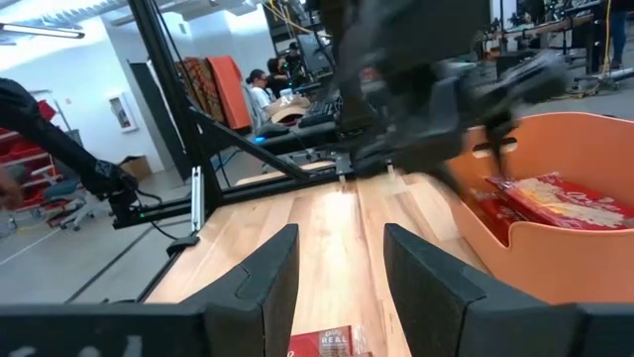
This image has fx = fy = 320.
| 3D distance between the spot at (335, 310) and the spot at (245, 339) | 32.6 cm |
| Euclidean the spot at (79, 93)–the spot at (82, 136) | 54.4 cm |
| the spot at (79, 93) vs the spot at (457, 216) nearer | the spot at (457, 216) |
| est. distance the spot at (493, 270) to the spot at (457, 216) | 10.4 cm |
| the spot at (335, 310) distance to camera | 34.9 cm |
